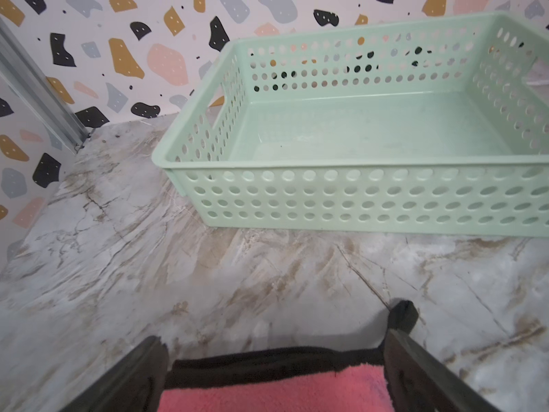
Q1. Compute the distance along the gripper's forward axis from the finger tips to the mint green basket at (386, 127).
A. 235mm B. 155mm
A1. A

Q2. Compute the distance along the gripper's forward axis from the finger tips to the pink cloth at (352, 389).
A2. 7mm

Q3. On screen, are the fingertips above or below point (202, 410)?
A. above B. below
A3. A

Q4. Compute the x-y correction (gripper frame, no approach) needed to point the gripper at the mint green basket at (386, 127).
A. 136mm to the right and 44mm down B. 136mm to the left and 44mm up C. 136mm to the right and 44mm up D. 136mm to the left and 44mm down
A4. C

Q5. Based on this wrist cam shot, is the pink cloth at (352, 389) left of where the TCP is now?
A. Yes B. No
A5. B

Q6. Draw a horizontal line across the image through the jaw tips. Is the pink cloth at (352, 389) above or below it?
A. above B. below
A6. B

